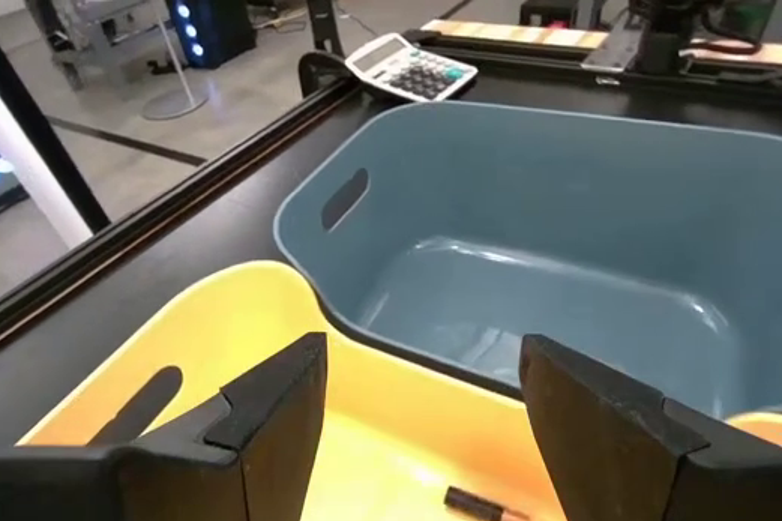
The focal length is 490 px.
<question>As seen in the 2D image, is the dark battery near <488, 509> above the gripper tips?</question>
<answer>Nope.</answer>
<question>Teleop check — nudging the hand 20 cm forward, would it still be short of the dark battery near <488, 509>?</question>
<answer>Nope.</answer>
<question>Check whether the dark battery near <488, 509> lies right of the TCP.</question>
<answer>Yep.</answer>
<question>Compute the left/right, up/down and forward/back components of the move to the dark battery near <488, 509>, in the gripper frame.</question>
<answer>Right 4.8 cm, down 14.7 cm, forward 10.1 cm.</answer>
